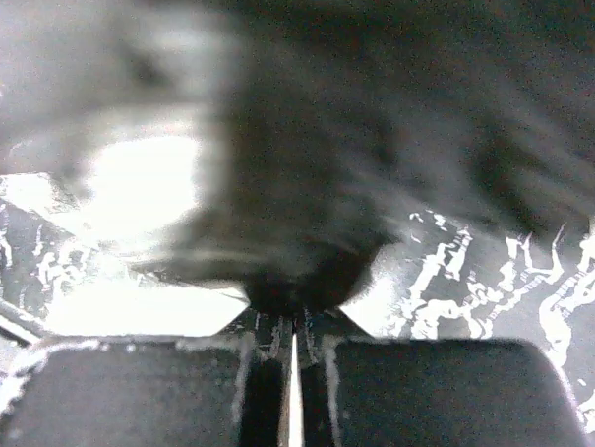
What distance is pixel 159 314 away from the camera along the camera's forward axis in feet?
1.233

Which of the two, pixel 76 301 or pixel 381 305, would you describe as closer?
pixel 381 305

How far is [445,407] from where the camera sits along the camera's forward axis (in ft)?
0.101

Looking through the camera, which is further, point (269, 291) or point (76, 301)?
point (76, 301)

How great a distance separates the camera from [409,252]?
302 millimetres

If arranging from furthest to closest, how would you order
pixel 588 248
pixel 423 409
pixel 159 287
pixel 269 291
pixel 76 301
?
pixel 76 301, pixel 159 287, pixel 588 248, pixel 269 291, pixel 423 409

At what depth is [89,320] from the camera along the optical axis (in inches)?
15.74

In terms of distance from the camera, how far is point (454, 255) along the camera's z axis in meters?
0.295

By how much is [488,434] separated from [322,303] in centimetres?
7.2

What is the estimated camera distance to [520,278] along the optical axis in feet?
0.940

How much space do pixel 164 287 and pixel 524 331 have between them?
312 mm

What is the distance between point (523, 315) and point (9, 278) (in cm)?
50.2

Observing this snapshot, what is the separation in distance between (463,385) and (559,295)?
31.2 centimetres

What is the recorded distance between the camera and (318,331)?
84 mm

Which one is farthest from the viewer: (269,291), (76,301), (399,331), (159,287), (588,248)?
(76,301)

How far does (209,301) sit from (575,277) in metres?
0.298

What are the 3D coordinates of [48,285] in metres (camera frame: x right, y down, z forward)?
(-0.262, 0.065, 0.403)

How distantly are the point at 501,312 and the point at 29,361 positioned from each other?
32.3 centimetres

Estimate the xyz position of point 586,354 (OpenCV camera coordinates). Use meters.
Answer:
(0.218, 0.099, 0.286)

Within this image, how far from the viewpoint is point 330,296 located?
10.7cm

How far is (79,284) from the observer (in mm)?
393

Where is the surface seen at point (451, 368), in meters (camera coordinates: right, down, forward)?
(0.013, 0.012, 0.033)

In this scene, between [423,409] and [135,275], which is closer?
[423,409]
